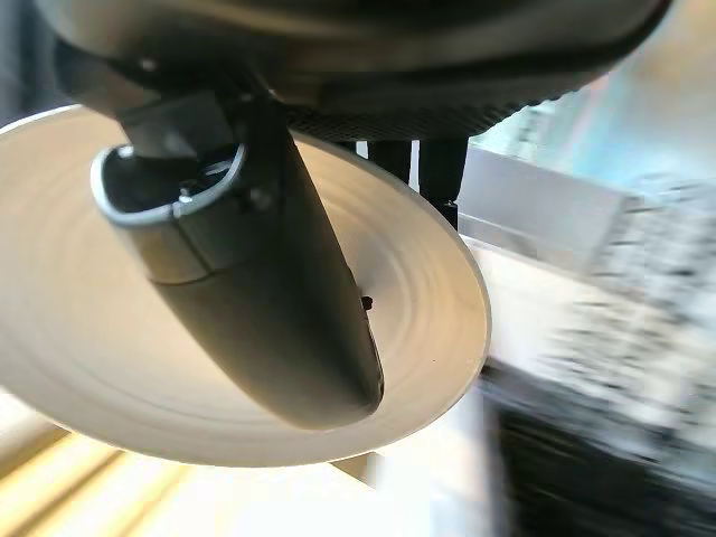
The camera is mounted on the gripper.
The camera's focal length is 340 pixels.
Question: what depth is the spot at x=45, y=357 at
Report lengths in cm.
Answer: It's roughly 13.9 centimetres from the lens.

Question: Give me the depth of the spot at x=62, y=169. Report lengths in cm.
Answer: Approximately 9.1 centimetres.

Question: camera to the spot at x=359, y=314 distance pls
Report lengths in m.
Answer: The depth is 0.079 metres.

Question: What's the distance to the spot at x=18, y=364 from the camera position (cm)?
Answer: The camera is 13.5 centimetres from the spot at x=18, y=364.

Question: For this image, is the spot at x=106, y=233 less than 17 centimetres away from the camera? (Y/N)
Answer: Y

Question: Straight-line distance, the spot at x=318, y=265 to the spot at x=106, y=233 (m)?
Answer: Looks like 0.097 metres.

